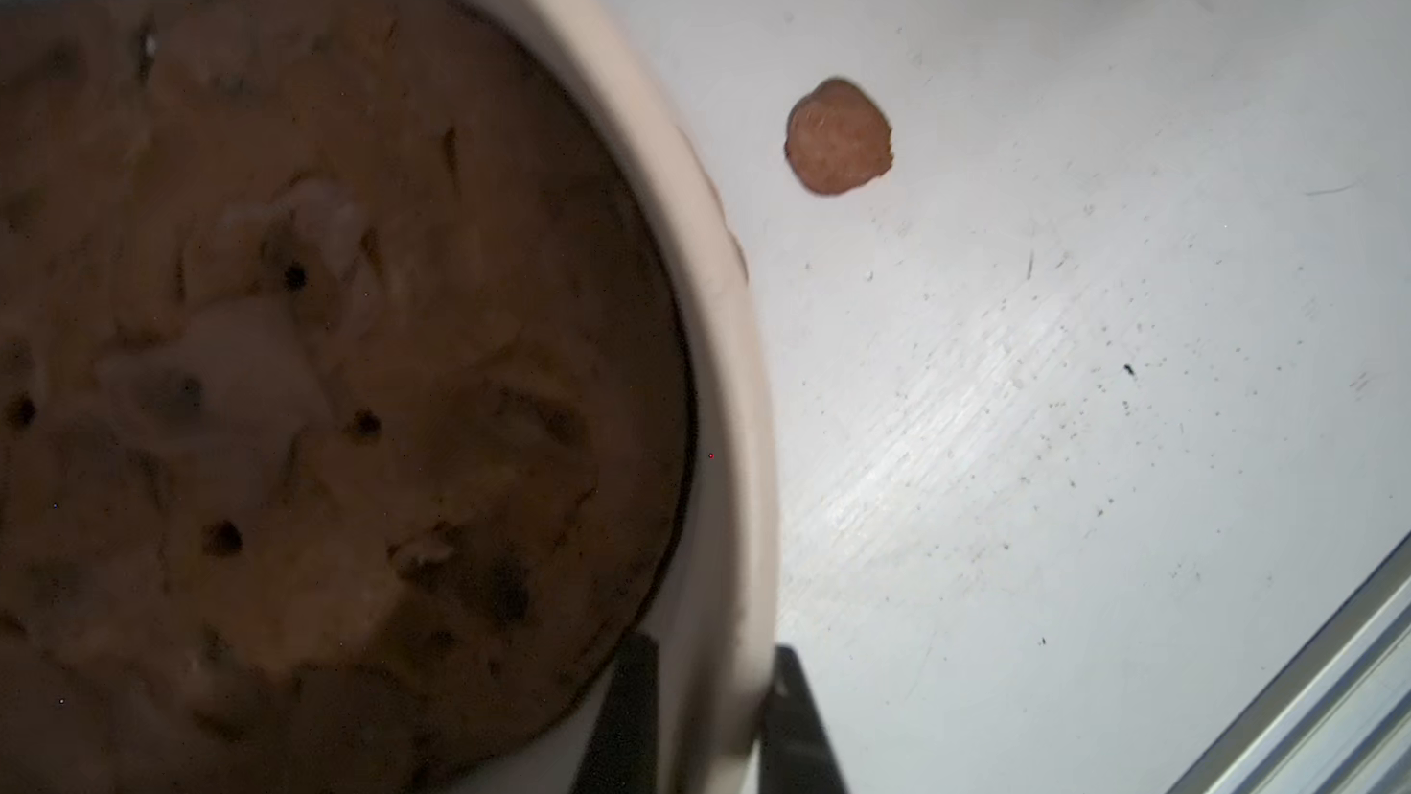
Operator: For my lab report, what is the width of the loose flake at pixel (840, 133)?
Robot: Looks like 4.2 centimetres.
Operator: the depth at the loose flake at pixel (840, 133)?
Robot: That's 24.9 centimetres.
